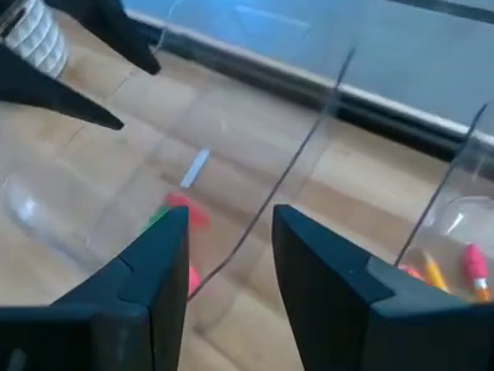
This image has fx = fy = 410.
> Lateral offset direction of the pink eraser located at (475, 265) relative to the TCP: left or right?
Right.
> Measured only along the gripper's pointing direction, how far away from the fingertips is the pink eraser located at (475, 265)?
14.4 centimetres.
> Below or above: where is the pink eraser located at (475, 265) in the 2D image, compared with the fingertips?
Below.
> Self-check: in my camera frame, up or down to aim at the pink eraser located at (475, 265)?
Down.
